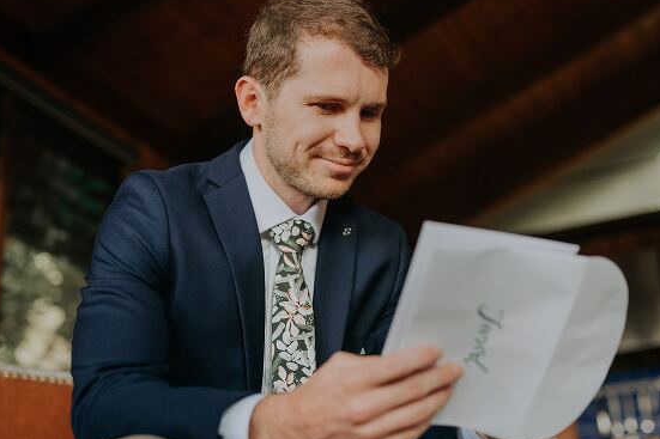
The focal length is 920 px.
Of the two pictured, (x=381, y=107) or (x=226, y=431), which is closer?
(x=226, y=431)

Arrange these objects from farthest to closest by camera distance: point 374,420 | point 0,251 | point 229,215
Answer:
1. point 0,251
2. point 229,215
3. point 374,420

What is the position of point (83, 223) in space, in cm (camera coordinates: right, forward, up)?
(-110, 411, -2)

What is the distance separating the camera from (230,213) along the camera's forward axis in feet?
4.15

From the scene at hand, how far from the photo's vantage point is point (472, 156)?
6168mm

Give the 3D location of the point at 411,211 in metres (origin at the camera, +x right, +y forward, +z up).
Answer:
(0.56, 6.26, 0.06)

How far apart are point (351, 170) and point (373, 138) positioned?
0.06 meters

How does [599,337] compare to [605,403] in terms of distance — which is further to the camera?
[605,403]

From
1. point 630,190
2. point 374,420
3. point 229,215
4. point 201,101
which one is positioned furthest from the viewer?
point 630,190

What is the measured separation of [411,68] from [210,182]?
372cm

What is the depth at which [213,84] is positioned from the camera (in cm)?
435

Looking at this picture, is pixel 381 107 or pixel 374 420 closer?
pixel 374 420

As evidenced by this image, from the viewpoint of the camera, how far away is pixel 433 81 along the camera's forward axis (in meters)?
5.12

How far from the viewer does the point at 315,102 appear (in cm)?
128

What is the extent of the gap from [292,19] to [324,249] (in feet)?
1.10

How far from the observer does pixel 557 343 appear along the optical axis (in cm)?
89

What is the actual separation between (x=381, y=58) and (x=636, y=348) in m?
4.90

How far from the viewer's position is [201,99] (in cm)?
444

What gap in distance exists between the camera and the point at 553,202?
669cm

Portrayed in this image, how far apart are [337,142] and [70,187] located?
3.07 m

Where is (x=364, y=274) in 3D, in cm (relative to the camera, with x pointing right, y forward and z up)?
(5, 134, -8)

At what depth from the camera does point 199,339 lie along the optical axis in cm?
116

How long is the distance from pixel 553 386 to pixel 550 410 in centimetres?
3
